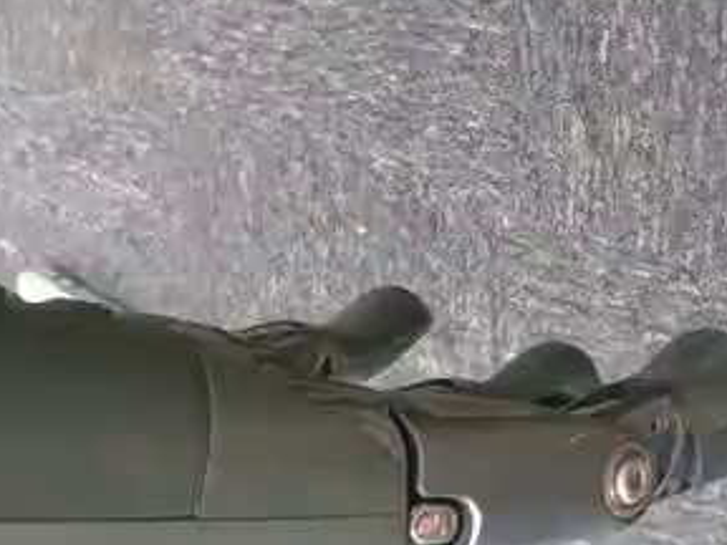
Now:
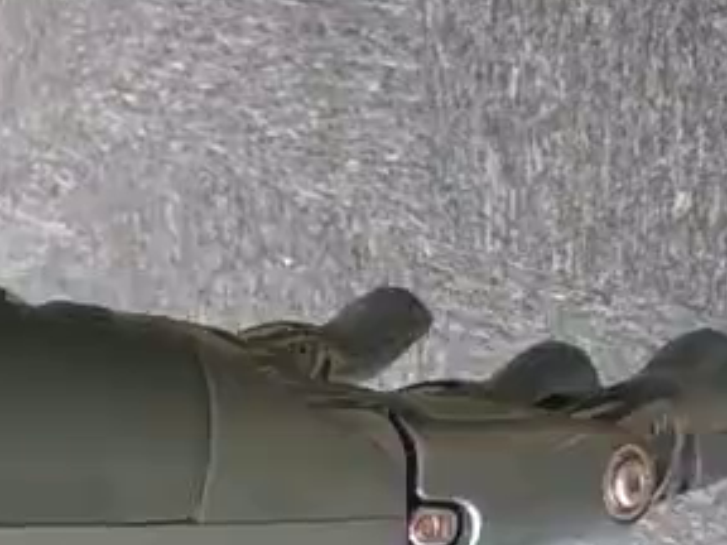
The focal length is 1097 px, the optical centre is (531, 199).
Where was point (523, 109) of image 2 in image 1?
[613, 75]
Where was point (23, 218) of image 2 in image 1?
[98, 180]
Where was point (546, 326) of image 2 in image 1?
[627, 304]
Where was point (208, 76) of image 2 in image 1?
[287, 39]
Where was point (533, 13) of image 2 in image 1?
out of view
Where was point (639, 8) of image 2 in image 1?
out of view
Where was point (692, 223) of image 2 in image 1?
out of view
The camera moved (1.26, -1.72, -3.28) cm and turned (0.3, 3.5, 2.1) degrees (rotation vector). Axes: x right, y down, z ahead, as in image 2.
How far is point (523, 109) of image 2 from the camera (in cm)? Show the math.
In image 1: (613, 75)
Lens distortion: small
Corrected for the turn = (613, 75) rotated by (-0.3, -3.5, -2.1) degrees = (541, 79)
Disparity in y = 79 - 109 = -30 px
Pixels from centre = 79 - 199 = -120 px
Depth = (focal length * move down - pixels from centre * move ahead) / disparity = (1097 * (-1.72) - (-120) * (-3.28)) / (-30) = (-1886.84 - 393.6) / (-30) = -2280.44 / (-30) = 76.0 cm
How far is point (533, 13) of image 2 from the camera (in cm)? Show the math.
In image 1: out of view, so can't triangulate
Depth by eye: about 72.9 cm
